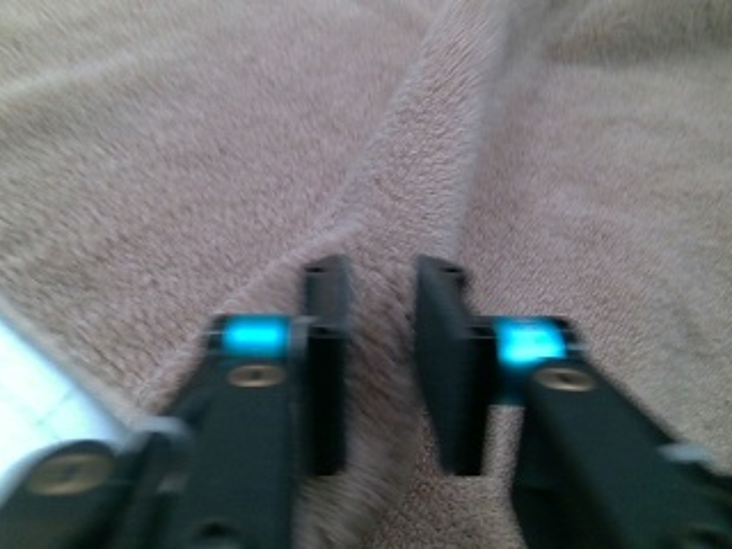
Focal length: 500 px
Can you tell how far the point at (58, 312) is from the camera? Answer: About 137 mm.
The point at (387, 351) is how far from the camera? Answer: About 118 mm.
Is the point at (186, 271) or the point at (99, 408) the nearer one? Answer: The point at (99, 408).
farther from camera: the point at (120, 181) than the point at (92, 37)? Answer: No.
